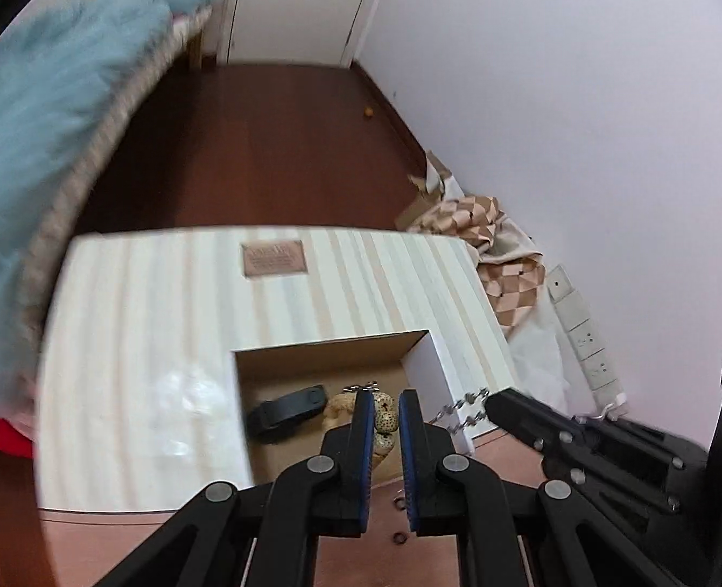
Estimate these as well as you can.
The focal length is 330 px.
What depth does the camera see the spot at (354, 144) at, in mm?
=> 1385 mm
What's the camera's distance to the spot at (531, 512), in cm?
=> 5.7 cm
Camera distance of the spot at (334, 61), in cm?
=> 191.5 cm
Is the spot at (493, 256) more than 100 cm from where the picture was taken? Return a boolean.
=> false
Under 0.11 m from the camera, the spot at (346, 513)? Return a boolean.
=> true
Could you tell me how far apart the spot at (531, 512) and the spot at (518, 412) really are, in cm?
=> 9.4 cm
